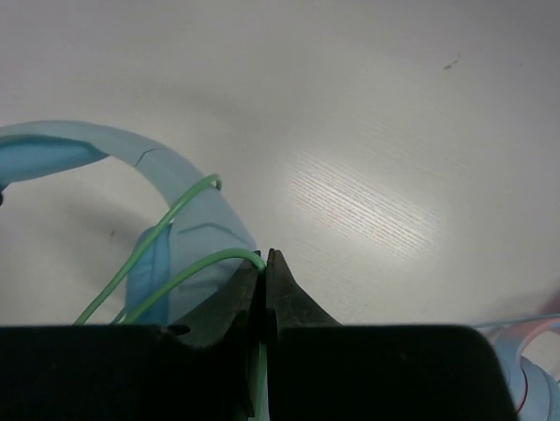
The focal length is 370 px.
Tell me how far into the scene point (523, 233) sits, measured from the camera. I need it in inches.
Roughly 14.9in
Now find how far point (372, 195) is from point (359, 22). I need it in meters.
Roughly 0.184m
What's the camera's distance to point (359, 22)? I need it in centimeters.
Roughly 38.7cm
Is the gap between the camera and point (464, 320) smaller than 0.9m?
Yes
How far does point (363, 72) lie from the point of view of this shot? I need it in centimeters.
Roughly 38.1cm
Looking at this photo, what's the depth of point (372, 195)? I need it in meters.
Roughly 0.369m
